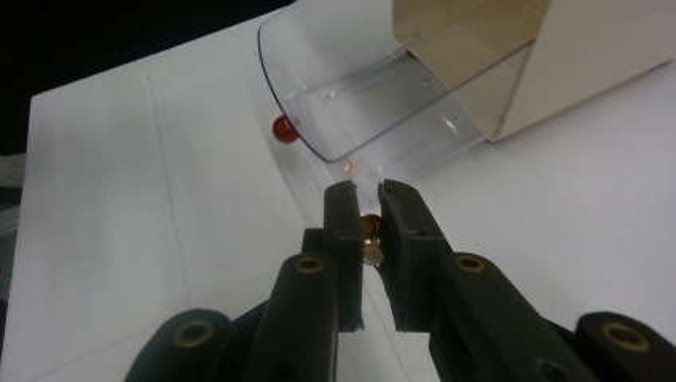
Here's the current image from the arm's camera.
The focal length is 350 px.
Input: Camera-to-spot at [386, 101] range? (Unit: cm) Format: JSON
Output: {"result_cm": 24.5}
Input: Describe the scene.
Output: A dark gripper points down at a white surface marked with thin lines. Ahead of it, a clear drawer with a red knob sticks out of a pale box-like housing. The area beyond the edge of the white surface is dark.
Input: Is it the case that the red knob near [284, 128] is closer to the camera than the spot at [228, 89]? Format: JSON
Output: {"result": true}
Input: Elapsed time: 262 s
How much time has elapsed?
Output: 262 seconds have elapsed.
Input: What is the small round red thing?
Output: It looks like a knob on the front of the clear drawer.
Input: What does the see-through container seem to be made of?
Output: Clear plastic
